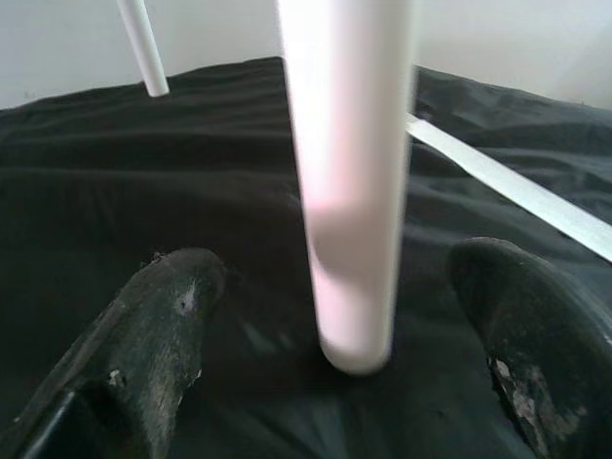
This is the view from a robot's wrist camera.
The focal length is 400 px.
How far is pixel (315, 227) from where the picture was taken? Answer: 4.4 inches.
How far is pixel (351, 309) from where the picture was taken? Answer: 4.8 inches.
How far is pixel (377, 257) from where the picture was taken? Answer: 4.5 inches.
How far is pixel (133, 416) from where the picture was taken? Answer: 2.4 inches.
How far is pixel (390, 262) from where the picture was taken? Answer: 4.7 inches.
How far is pixel (148, 429) from where the picture was taken? Answer: 2.5 inches.
What's the camera depth reading for pixel (554, 355)? Answer: 2.5 inches.
Judging from the image, how far is pixel (390, 262) from pixel (377, 257)? Answer: 0.3 inches.
